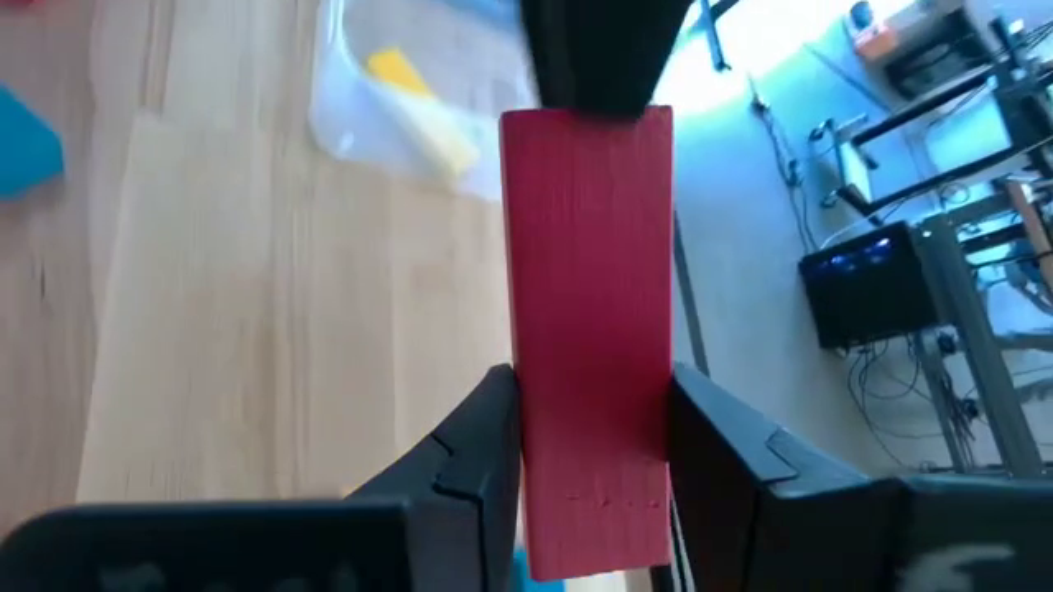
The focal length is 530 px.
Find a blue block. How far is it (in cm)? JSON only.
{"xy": [30, 147], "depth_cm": 21.6}
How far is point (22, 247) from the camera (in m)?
0.223
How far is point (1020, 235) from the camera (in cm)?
246.2
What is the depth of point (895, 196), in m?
3.138
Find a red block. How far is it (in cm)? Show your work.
Location: (586, 165)
Endpoints: (514, 345), (670, 341)
Size in pixels = sqrt((670 - 514)**2 + (345 - 341)**2) = 156 px
Actual size ~ 2.7 cm
Distance = focal length * actual size / size in pixels = 530 * 2.7 / 156 = 9.2 cm
